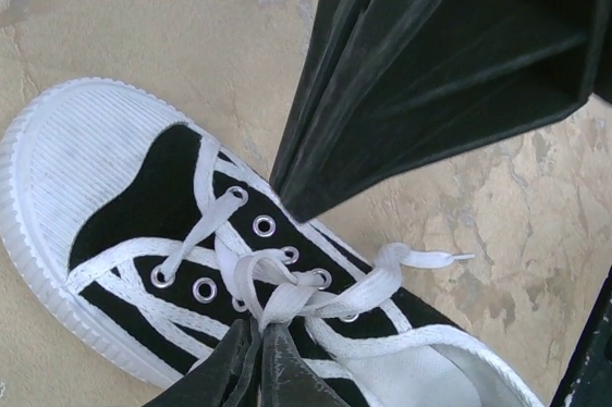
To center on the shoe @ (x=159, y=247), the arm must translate left.
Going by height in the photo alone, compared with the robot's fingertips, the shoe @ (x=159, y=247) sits higher.
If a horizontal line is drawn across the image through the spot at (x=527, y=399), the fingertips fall above it.
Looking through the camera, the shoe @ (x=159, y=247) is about 16.8 centimeters away.
